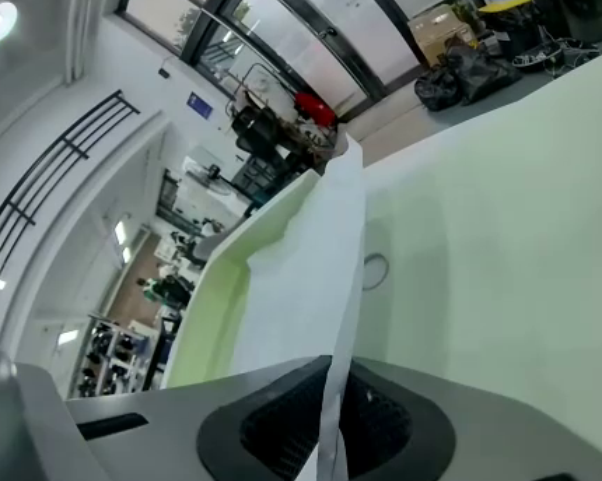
<question>Camera distance of the spot at [273, 85]? Roughly is fine.</question>
<answer>Roughly 8 feet.</answer>
<question>Relative to the camera, is the spot at [331, 99] nearer than the spot at [522, 169]?</question>
<answer>No.</answer>
<question>What is the depth value of the spot at [185, 123]? Roughly is fine.</question>
<answer>Roughly 11 feet.</answer>
<question>Taking depth into account, what's the distance between the spot at [237, 238] and the spot at [331, 99]? Roughly is fine.</question>
<answer>Roughly 11 feet.</answer>
<question>Of the spot at [350, 70] and the spot at [429, 168], which one is farther from the camera?</question>
<answer>The spot at [350, 70].</answer>
<question>How distant is the spot at [429, 168] from the spot at [350, 70]? Roughly is fine.</question>
<answer>Roughly 10 feet.</answer>
